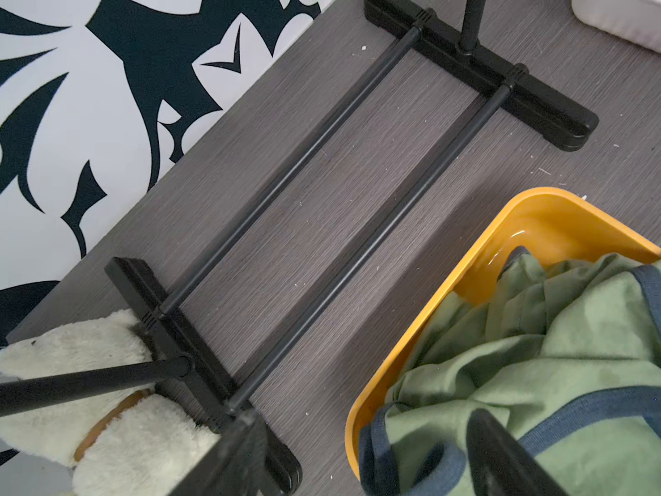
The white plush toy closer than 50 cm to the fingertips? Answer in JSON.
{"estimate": true}
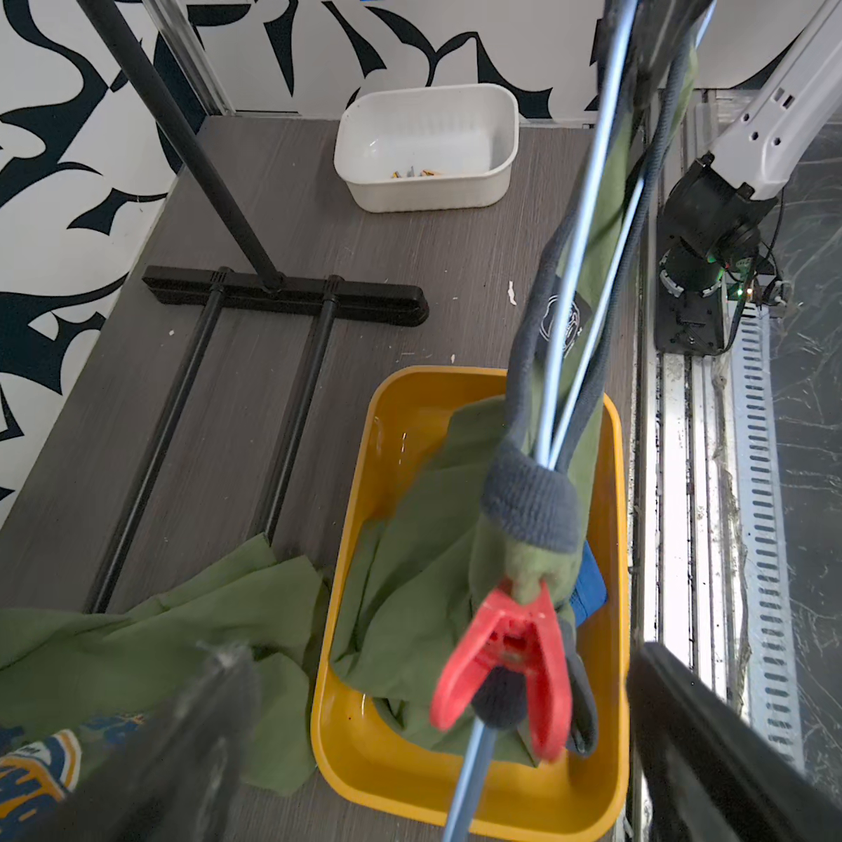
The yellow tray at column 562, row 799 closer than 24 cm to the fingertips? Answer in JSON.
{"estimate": false}
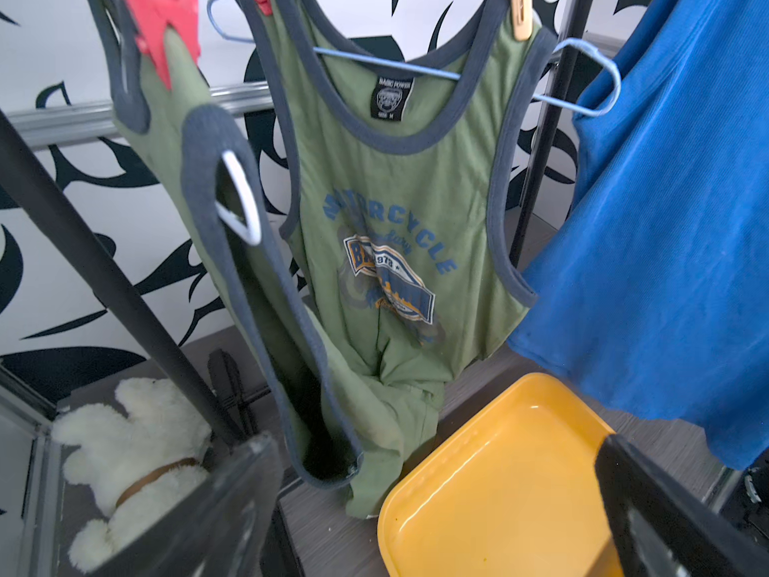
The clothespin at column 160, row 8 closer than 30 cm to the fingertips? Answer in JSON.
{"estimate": true}
